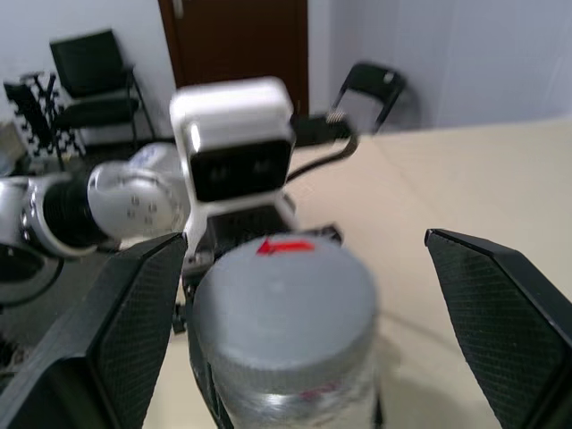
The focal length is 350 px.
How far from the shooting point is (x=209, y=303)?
0.296 feet

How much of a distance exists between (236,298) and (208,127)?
0.211 feet

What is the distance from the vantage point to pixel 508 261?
73 millimetres

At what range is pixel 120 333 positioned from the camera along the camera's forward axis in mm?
61

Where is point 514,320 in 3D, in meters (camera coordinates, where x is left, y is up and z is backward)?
(-0.044, -0.020, -0.066)

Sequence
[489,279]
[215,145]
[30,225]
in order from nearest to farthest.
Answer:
[489,279] < [215,145] < [30,225]

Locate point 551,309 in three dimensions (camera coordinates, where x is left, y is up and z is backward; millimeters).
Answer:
(-48, -17, -61)

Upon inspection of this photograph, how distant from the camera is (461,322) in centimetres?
8.5

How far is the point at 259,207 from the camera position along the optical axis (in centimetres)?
16.8

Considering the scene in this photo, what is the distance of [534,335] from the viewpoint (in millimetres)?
61

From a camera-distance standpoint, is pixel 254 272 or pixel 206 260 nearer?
pixel 254 272

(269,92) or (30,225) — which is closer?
(269,92)

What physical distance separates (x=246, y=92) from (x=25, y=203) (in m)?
0.21

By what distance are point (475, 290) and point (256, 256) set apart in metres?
0.06

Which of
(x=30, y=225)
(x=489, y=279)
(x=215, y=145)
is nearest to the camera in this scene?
(x=489, y=279)

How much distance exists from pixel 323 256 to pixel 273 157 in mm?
55

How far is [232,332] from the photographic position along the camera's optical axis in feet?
0.27

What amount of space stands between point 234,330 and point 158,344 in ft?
0.06

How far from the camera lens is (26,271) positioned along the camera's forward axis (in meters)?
0.25

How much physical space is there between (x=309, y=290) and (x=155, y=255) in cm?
3.7

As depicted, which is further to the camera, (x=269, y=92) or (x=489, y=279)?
(x=269, y=92)

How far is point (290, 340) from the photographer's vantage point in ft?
0.26

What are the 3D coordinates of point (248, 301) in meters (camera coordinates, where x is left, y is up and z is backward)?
(0.008, -0.021, -0.086)
